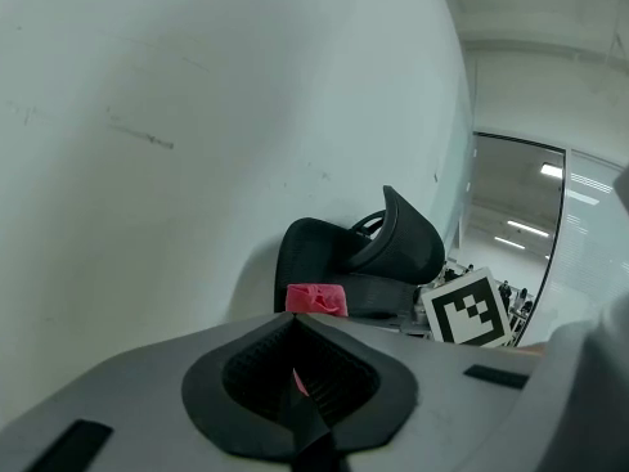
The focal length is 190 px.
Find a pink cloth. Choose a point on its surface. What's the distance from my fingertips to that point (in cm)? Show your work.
Where the fingertips would meet: at (305, 307), depth ≈ 11.0 cm
Pink cloth: at (317, 300), depth ≈ 20.9 cm
Ahead = object depth - fingertip depth = 20.9 - 11.0 = 9.9 cm
Right of the fingertips ≈ 2.0 cm
Down from the fingertips ≈ 4.0 cm
Total distance = sqrt(ahead^2 + right^2 + down^2) = sqrt(9.9^2 + 2.0^2 + 4.0^2) = 10.9 cm
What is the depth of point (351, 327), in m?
0.085
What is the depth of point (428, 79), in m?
0.577
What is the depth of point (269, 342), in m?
0.077
